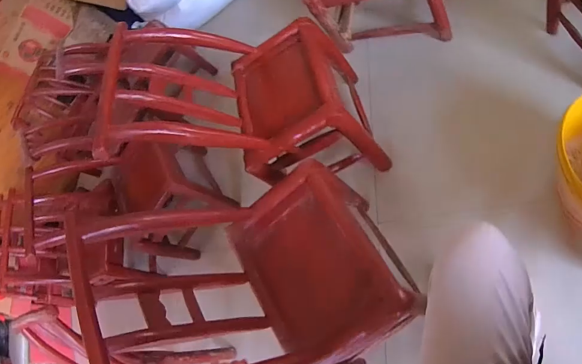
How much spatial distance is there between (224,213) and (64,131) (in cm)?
156.1

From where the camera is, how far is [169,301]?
1.865ft

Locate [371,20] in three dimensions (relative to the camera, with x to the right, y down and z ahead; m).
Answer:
(0.246, -0.570, 1.181)

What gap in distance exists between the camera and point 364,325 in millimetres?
568

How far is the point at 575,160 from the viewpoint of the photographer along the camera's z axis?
0.64 meters

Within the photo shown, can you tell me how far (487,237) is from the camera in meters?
0.41

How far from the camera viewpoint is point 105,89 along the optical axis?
2.282 feet

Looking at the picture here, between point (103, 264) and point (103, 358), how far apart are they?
32.22 inches

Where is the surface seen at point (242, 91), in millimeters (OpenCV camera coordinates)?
(-136, -242, 965)

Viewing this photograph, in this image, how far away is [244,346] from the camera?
3.688 feet

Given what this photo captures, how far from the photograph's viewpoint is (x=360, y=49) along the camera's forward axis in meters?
1.23

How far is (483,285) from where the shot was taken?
39.0 centimetres

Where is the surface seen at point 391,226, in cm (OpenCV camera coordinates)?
(25.6, 11.1, 91.3)

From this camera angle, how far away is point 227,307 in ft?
3.62
